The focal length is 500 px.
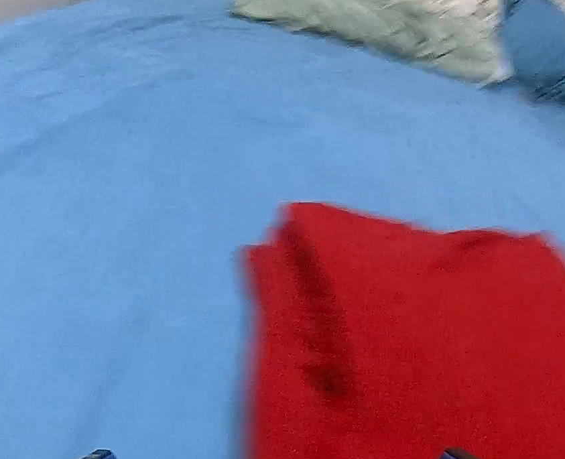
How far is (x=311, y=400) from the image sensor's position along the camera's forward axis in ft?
0.572

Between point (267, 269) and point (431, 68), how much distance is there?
3.188 feet

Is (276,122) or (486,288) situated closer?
(486,288)

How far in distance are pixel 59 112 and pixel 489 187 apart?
0.410 meters

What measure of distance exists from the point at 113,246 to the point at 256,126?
226mm

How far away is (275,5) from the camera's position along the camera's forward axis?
1053mm

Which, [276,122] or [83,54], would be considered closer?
[276,122]

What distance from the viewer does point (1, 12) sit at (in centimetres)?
86.1

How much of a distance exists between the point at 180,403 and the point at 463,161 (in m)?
0.447

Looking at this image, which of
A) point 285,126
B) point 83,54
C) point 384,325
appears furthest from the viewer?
point 83,54

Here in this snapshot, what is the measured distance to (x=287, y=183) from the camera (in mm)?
360

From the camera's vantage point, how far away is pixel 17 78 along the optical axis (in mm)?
444

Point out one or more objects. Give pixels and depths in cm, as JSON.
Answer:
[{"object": "small red garment", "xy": [424, 372], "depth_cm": 19.4}]

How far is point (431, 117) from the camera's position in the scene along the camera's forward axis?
2.161 ft

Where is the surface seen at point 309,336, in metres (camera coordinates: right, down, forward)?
(0.011, 0.043, 0.199)

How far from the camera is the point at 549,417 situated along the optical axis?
0.187 m

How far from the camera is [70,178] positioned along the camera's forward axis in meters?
0.303

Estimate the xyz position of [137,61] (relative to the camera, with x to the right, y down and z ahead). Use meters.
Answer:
(-0.169, -0.208, 0.562)
